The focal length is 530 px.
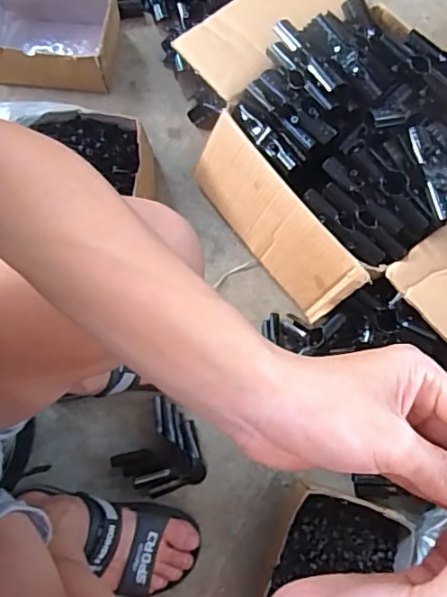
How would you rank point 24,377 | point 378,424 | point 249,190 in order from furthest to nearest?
point 249,190, point 24,377, point 378,424

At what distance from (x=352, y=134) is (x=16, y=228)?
50.3 centimetres

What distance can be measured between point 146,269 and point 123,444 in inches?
20.55

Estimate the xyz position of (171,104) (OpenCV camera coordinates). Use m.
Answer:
(-0.086, -0.327, 0.860)

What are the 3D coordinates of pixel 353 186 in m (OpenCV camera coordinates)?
(0.169, -0.146, 0.663)

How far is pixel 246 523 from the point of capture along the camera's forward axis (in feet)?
2.39

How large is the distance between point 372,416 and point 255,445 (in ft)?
0.21

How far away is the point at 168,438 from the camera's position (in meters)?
0.72

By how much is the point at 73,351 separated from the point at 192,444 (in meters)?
0.38

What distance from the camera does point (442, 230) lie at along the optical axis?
0.66m

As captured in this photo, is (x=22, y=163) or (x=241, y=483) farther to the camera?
(x=241, y=483)

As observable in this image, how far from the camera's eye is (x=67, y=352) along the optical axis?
0.39 metres

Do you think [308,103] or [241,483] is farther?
[241,483]

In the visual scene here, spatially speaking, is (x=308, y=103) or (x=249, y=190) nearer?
(x=308, y=103)

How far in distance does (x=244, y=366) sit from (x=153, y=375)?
5.4 cm

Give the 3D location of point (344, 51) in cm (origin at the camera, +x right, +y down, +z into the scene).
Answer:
(15.9, -32.3, 65.7)

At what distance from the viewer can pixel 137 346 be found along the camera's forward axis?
28.3 centimetres

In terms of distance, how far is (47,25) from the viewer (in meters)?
0.88

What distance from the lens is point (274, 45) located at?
68.9 centimetres

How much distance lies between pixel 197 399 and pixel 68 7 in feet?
2.72

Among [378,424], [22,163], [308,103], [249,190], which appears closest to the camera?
[378,424]

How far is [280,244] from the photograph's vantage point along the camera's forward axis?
2.429ft

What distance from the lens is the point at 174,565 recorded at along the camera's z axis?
69.9 cm
